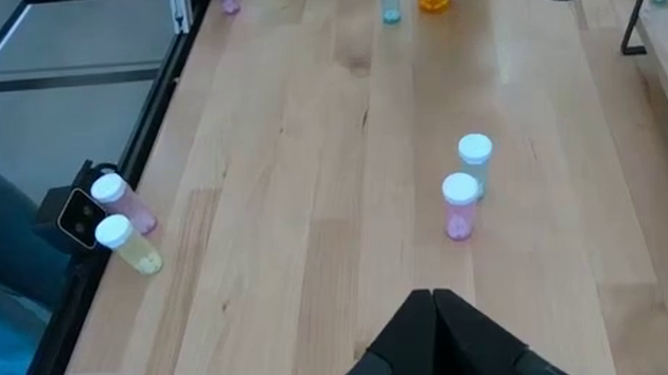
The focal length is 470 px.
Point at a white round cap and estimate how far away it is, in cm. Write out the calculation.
Location: (116, 228)
Edges: (102, 243), (126, 218)
Size in the image = sqrt((126 - 102)^2 + (243 - 218)^2) = 35 px
Physical size ≈ 2.6 cm
Depth = focal length * physical size / size in the image = 470 * 2.6 / 35 = 34.9 cm
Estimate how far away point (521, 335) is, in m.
0.346
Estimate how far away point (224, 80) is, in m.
0.552
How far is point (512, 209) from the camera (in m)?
0.408
